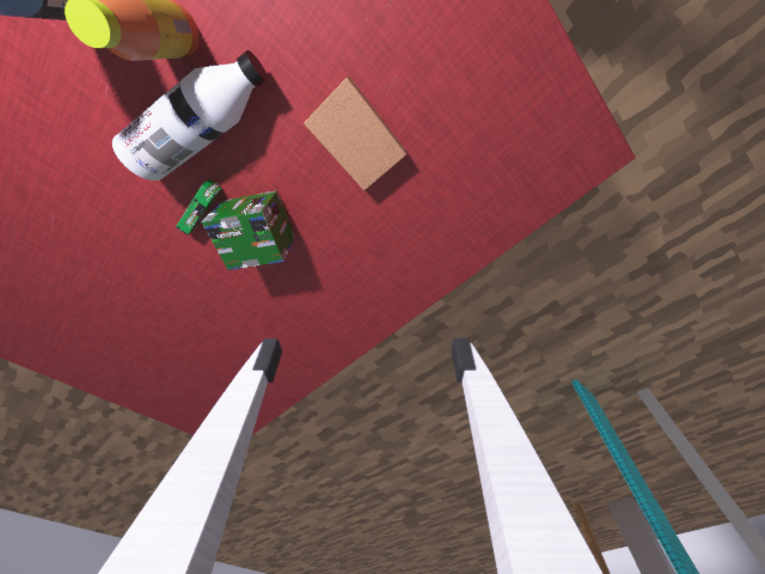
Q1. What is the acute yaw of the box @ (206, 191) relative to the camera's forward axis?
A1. 43 deg

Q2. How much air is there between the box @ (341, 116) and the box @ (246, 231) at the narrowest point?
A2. 9.8 centimetres

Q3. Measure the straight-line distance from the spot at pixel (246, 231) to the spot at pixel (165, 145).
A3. 12.1 centimetres

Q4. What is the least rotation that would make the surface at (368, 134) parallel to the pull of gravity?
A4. 90 deg

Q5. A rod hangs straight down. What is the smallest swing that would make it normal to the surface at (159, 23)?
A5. 90 deg

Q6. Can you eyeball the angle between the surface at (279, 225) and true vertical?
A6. 0 deg

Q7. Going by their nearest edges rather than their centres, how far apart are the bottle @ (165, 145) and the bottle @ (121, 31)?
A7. 1.7 centimetres

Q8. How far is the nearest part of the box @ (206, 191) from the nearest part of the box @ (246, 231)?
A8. 0.9 centimetres

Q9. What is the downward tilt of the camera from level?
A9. 54 deg

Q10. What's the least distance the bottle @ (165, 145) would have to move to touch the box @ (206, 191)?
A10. 3.1 centimetres

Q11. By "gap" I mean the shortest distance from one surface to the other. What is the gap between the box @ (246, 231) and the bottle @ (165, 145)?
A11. 6.1 centimetres

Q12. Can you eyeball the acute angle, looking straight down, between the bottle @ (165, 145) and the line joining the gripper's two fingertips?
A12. 29 deg

